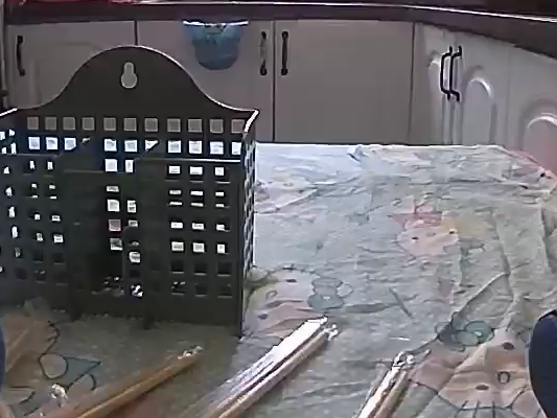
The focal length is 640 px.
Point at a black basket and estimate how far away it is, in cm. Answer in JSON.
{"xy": [114, 192], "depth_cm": 37.6}
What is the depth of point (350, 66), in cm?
188.1
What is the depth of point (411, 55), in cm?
186.9
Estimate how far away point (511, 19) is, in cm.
98.0
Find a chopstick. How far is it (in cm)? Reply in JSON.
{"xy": [259, 376], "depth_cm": 32.5}
